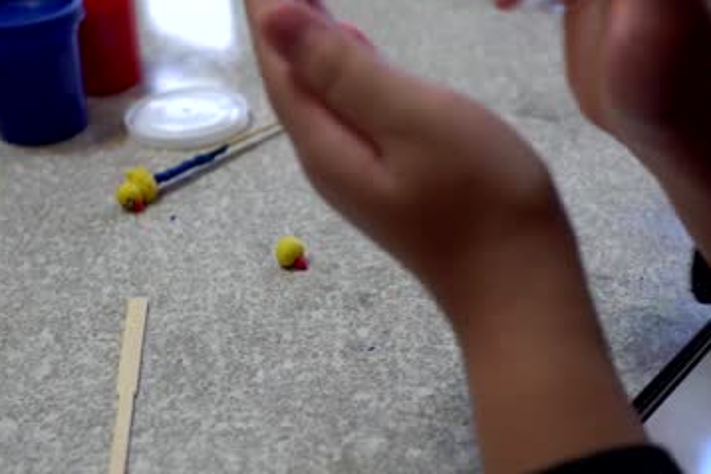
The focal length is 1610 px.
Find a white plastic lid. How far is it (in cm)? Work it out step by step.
Position in the image: (187, 118)
Edges: (126, 123), (249, 112)
Size in pixels = sqrt((249 - 126)^2 + (123 - 112)^2) = 123 px
Physical size ≈ 6.9 cm
Depth = focal length * physical size / size in pixels = 1610 * 6.9 / 123 = 90.3 cm
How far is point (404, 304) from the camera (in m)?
0.73
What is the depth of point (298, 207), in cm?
81.4
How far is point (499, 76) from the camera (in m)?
0.97
